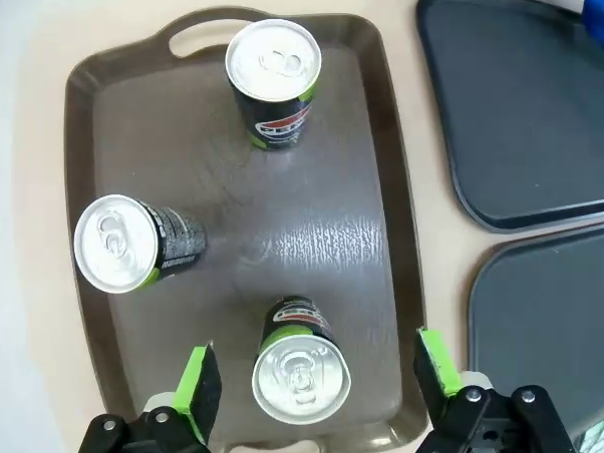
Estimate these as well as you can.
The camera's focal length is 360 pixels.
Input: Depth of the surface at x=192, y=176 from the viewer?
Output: 29.5 centimeters.
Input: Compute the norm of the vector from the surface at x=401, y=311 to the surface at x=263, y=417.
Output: 15.6 centimeters.
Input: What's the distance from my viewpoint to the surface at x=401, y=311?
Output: 29.9 centimeters.
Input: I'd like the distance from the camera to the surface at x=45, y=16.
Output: 28.9 centimeters.
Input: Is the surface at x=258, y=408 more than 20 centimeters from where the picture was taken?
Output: Yep.
